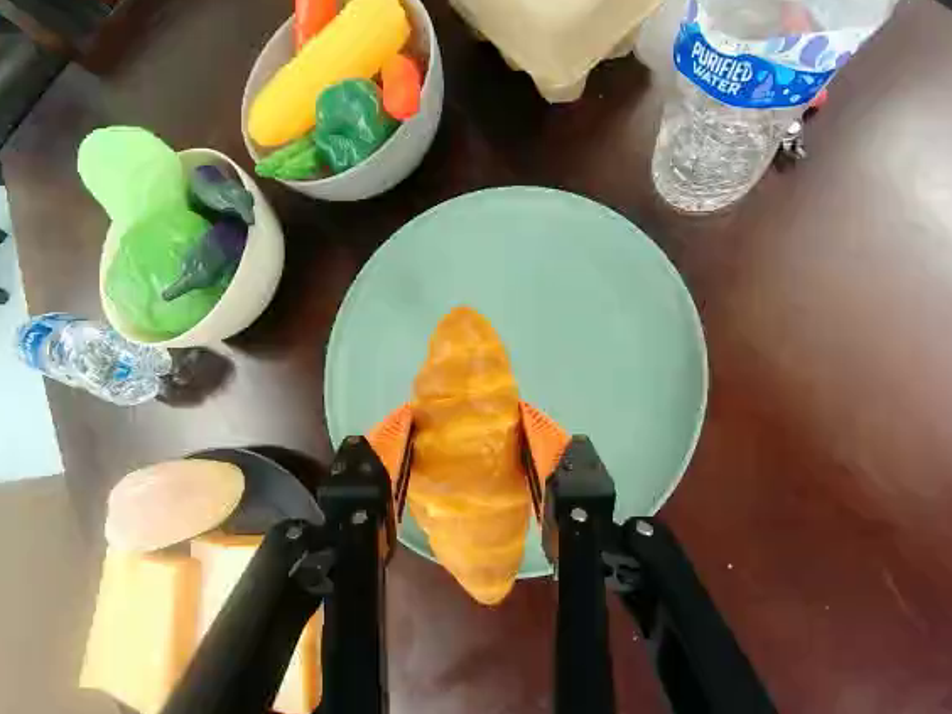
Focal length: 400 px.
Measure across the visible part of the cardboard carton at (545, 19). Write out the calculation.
Physical span ≈ 12.7 cm
Opposite edges: (463, 19), (643, 19)
Apparent span = 643 − 463 = 180 px
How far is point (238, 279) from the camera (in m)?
0.292
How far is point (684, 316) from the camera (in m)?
0.234
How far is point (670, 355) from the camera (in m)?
0.237
